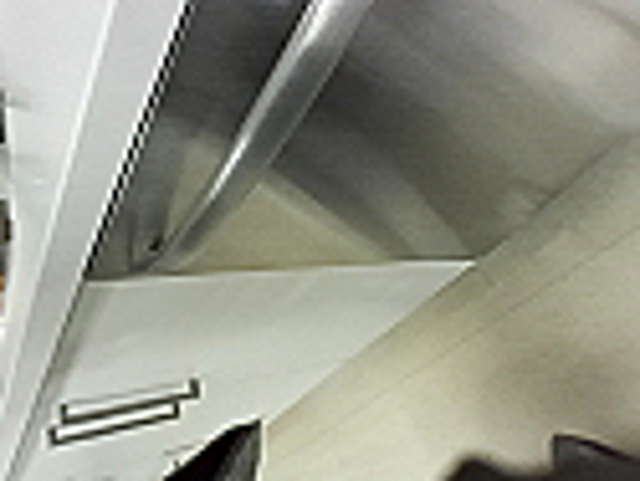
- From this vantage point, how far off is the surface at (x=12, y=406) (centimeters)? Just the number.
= 63.5
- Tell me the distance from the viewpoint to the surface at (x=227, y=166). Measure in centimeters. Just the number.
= 30.4
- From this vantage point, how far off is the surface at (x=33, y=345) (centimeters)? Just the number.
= 51.5
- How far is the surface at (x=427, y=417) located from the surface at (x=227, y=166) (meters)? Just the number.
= 1.027
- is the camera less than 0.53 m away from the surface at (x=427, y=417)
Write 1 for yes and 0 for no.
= 0
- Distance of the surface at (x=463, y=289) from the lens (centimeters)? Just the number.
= 106.2
